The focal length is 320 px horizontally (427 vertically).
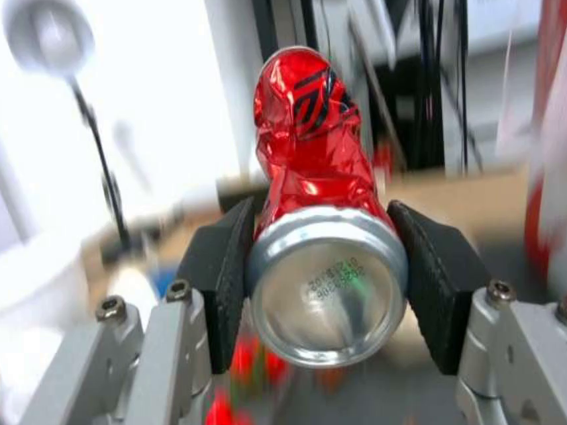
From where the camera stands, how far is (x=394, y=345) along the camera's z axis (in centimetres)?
23.8

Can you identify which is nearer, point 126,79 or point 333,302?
point 333,302

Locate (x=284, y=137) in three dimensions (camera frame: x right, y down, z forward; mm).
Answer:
(1, -24, 139)

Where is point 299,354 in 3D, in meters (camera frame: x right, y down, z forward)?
(0.006, 0.041, 0.124)

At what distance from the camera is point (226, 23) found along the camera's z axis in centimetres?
83.3

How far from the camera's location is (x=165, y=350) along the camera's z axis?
0.227ft

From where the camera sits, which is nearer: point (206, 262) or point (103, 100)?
point (206, 262)

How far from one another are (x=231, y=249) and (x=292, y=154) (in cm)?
4.7

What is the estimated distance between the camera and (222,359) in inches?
3.62

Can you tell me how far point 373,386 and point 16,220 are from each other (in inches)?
30.03

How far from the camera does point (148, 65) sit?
0.797 meters

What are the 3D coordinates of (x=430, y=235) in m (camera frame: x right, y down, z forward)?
(0.050, 0.006, 0.106)

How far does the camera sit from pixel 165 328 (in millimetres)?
75

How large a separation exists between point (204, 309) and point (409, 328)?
20.2 centimetres

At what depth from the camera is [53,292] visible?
0.369m

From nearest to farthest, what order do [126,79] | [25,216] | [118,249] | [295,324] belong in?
[295,324] → [118,249] → [25,216] → [126,79]

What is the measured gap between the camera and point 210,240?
107 millimetres

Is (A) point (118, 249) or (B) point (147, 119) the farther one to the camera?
(B) point (147, 119)

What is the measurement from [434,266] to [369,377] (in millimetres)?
149

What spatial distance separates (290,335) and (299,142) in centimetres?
5.9

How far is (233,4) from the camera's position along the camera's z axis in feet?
2.846

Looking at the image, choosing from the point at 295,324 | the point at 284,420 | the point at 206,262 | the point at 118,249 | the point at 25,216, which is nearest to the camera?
the point at 206,262

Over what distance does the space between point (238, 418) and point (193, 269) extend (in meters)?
0.169
